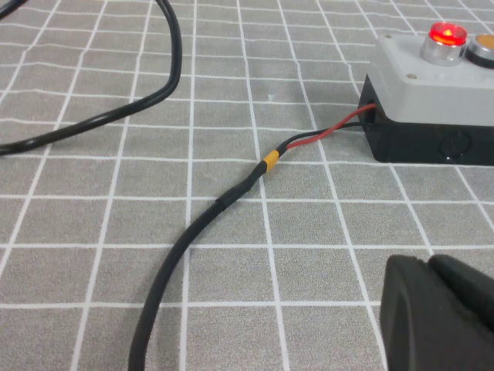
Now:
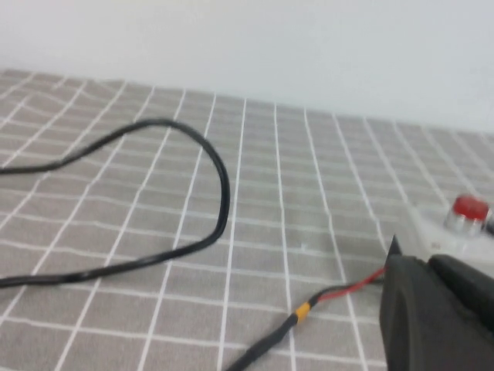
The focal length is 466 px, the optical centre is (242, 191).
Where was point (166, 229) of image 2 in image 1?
[118, 91]
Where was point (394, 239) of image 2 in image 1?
[367, 79]
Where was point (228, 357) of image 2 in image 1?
[197, 209]
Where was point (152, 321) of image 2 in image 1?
[112, 183]
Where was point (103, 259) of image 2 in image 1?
[51, 126]
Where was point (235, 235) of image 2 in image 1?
[196, 92]
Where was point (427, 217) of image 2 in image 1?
[401, 46]
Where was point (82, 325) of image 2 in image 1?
[36, 193]
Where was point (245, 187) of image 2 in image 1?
[204, 41]
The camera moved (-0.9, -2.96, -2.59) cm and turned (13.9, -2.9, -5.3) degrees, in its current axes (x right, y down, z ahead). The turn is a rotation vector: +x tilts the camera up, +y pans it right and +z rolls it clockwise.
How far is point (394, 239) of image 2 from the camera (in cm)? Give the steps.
Same point in image 1: (367, 79)
Lens distortion: small
Corrected for the turn = (367, 79) rotated by (-13.9, 2.9, 5.3) degrees = (394, 206)
Shift in y = 206 - 239 = -33 px
Pixels from centre = 206 - 191 = 15 px
Depth = (focal length * move down - pixels from centre * move ahead) / shift = (466 * (-2.96) - 15 * (-2.59)) / (-33) = (-1379.36 - (-38.85)) / (-33) = -1340.51 / (-33) = 40.6 cm
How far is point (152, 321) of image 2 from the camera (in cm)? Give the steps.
Same point in image 1: (112, 183)
Lens distortion: small
Corrected for the turn = (112, 183) rotated by (-13.9, 2.9, 5.3) degrees = (131, 286)
Shift in y = 286 - 321 = -35 px
Pixels from centre = 286 - 191 = 95 px
Depth = (focal length * move down - pixels from centre * move ahead) / shift = (466 * (-2.96) - 95 * (-2.59)) / (-35) = (-1379.36 - (-246.05)) / (-35) = -1133.31 / (-35) = 32.4 cm
